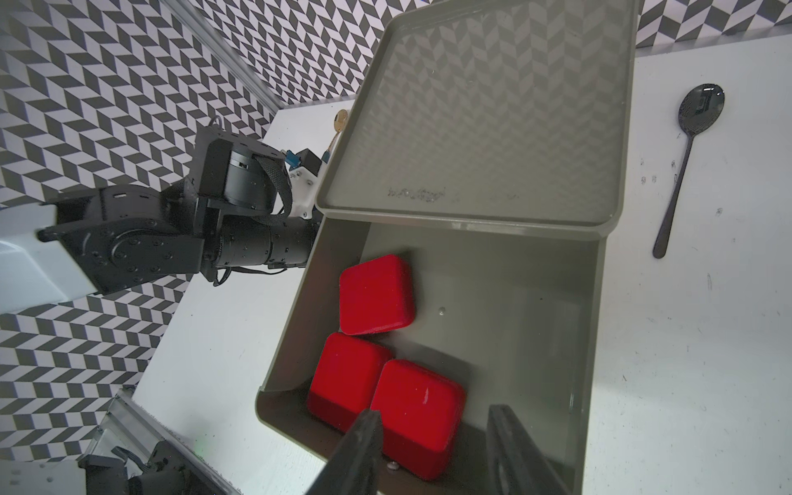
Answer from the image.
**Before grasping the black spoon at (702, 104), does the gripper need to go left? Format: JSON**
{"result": false}

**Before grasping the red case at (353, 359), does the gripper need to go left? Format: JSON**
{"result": true}

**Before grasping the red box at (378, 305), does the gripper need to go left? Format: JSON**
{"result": true}

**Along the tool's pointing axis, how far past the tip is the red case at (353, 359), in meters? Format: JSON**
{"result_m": 0.09}

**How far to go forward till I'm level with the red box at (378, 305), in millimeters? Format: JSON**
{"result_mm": 111}

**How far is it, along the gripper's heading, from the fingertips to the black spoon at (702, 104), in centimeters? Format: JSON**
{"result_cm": 29}

